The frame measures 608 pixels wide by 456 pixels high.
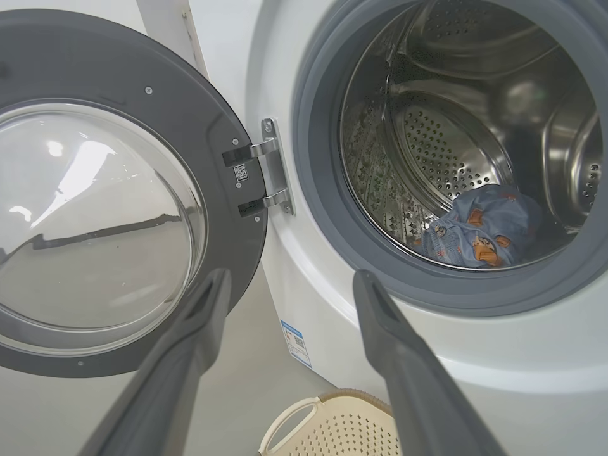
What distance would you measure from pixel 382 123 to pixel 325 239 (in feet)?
1.003

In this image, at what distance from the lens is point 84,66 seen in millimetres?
288

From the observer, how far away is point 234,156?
38.5 cm

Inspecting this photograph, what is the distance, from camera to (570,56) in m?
0.189

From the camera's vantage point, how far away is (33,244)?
303 millimetres

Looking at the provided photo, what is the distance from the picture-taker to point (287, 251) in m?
0.483

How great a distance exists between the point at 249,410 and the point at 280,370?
10.4cm

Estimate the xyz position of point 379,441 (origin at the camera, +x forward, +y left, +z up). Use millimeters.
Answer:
(443, -108, -305)

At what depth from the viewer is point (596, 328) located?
25.1cm

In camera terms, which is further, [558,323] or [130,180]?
[130,180]

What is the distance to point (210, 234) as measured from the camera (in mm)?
404

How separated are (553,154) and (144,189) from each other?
56.5 centimetres

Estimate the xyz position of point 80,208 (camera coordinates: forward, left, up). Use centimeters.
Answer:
(31.4, 24.0, 2.1)

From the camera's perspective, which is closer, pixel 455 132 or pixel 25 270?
pixel 25 270

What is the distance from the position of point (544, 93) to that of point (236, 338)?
765mm

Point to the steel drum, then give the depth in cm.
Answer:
(524, 126), 48.1 cm

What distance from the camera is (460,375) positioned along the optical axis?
13.80 inches

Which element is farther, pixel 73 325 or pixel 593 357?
pixel 73 325
